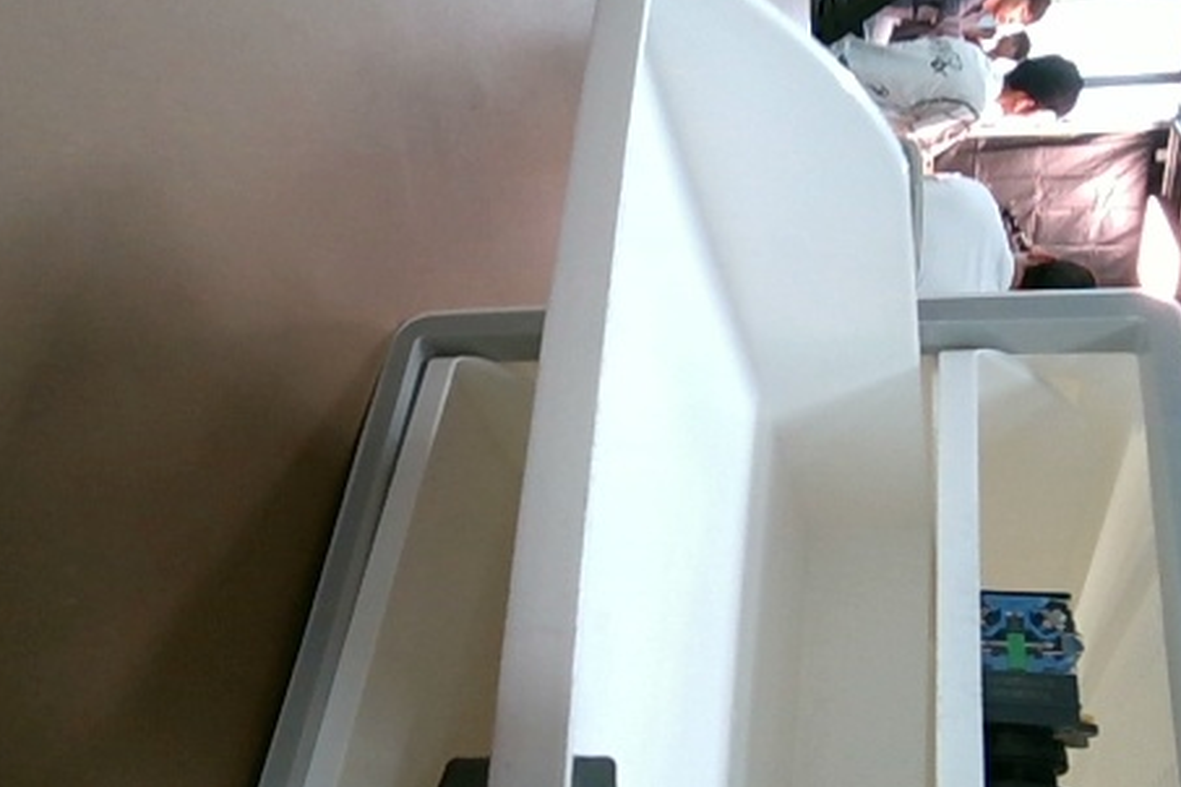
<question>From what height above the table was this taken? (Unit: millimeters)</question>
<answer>The camera is at 212 millimeters.</answer>
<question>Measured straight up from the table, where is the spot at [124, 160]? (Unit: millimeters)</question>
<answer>Its height is 0 millimeters.</answer>
